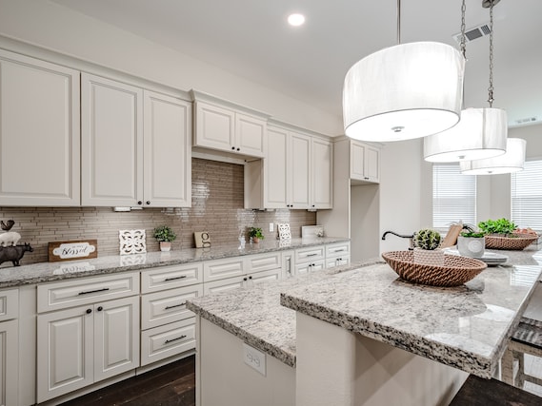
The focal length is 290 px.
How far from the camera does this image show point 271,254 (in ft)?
10.3

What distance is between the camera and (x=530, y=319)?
5.73ft

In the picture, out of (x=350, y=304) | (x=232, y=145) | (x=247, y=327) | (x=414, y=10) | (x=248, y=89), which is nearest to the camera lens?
(x=350, y=304)

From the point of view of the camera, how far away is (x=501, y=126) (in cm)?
165

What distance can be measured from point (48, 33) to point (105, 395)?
2.75 metres

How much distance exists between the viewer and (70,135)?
211cm

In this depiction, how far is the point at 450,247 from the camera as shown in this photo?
208 centimetres

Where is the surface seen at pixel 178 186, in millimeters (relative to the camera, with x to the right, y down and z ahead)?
(-854, -148, 2685)

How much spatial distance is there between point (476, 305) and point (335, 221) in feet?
12.0

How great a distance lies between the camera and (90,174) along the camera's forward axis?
219 cm

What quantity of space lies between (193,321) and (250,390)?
5.38 ft

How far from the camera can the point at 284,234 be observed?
4.02m

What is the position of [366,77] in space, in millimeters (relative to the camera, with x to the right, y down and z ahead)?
(358, -474, 1107)

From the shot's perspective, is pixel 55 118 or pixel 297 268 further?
pixel 297 268

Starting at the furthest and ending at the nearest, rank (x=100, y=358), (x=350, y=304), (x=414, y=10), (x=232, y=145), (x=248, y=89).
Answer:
(x=248, y=89) > (x=232, y=145) > (x=414, y=10) > (x=100, y=358) > (x=350, y=304)

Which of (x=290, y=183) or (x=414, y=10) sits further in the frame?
(x=290, y=183)

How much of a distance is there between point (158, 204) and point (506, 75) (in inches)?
167

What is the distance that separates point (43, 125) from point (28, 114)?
10cm

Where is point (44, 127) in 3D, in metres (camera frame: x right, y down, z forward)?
(-1.57, -0.52, 2.01)

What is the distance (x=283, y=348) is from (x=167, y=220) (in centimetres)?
235

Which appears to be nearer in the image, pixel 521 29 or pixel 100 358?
pixel 100 358

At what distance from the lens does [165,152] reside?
260cm

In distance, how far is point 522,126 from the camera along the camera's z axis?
5729mm
